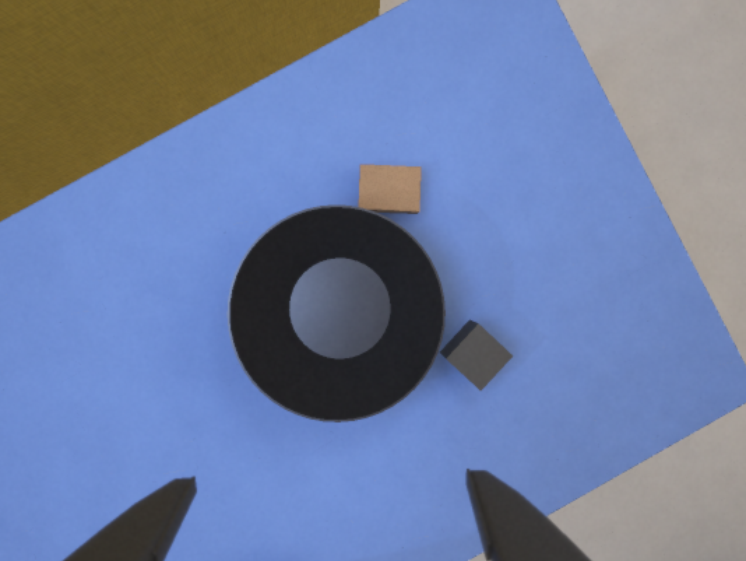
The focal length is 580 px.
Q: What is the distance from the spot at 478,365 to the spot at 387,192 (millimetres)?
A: 189 millimeters.
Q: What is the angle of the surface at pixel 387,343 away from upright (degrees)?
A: 32°.
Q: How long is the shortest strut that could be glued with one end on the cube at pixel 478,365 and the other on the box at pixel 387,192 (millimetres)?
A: 121 millimeters.
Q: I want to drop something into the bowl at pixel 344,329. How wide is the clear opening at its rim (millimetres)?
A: 187 millimeters.
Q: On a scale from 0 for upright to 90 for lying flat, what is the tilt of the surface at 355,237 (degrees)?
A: 30°.
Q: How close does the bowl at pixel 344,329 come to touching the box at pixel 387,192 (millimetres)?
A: 31 millimeters.
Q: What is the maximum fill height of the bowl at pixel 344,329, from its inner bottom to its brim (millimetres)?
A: 78 millimeters.
